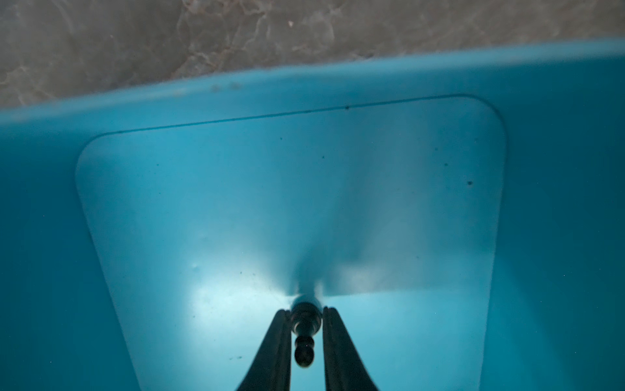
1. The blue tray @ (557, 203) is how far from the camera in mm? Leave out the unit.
70
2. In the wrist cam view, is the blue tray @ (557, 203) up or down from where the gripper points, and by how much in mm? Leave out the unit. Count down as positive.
-53
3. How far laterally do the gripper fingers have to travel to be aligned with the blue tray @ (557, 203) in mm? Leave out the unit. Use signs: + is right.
82
